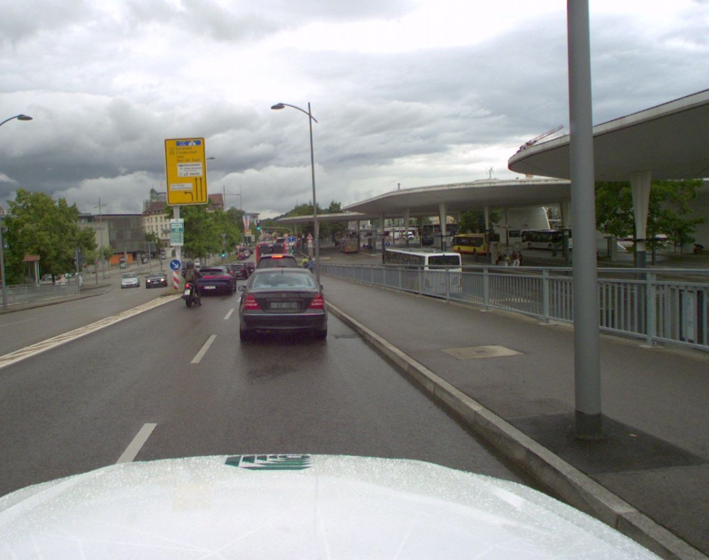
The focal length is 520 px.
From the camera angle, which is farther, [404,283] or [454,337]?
[404,283]

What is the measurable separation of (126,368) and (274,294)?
2.95 m

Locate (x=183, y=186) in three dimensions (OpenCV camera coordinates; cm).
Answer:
(-979, -519, 2776)

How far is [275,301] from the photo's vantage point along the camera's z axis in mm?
9231

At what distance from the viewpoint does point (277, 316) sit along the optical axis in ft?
29.8

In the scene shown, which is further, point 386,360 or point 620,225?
point 620,225

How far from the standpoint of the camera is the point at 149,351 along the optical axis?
855 centimetres

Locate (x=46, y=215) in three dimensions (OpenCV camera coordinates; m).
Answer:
(-33.53, -6.88, 50.81)

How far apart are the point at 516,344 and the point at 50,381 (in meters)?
6.44

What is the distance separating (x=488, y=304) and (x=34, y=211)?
5734 cm

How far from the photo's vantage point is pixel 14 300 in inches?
996

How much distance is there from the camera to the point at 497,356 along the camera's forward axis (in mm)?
7102

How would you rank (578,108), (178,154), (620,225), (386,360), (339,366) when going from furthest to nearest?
1. (620,225)
2. (178,154)
3. (386,360)
4. (339,366)
5. (578,108)

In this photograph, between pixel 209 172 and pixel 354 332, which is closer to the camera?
pixel 354 332

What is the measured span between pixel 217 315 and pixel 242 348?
5.78 metres

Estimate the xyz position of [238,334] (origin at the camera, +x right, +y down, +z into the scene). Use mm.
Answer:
(-2469, 1118, 10530)

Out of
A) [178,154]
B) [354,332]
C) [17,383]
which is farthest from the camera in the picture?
[178,154]

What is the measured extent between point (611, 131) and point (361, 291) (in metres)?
9.50

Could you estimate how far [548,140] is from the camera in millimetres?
19291

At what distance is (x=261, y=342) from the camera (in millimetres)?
9601

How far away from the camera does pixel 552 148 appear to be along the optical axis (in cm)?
1935

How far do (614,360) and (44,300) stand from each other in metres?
31.6

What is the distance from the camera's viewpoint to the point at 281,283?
32.3ft
